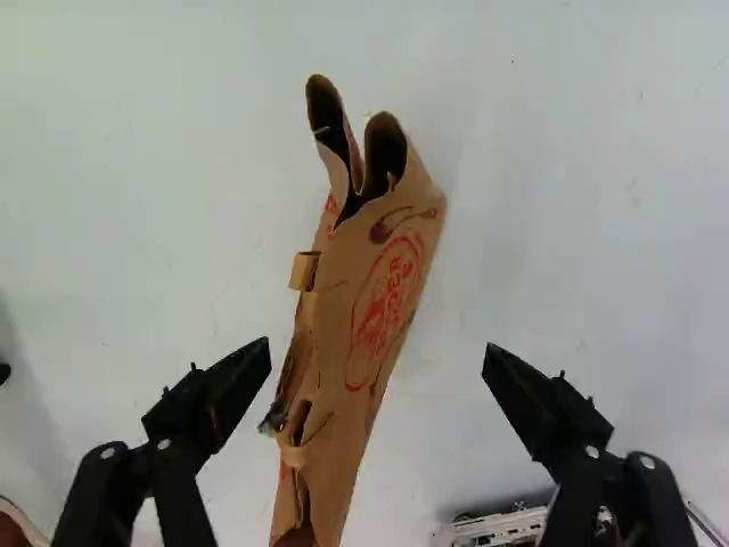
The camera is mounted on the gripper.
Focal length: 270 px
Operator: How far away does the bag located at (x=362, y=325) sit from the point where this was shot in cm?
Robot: Roughly 26.2 cm.
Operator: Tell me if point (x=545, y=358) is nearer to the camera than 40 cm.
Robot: No.
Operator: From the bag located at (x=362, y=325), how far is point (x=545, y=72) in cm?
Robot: Roughly 47.2 cm.
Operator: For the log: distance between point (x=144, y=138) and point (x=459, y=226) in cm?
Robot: Roughly 54.6 cm.
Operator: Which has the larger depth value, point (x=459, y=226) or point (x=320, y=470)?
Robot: Point (x=459, y=226).
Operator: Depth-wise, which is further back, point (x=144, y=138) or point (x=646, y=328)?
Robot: Point (x=646, y=328).
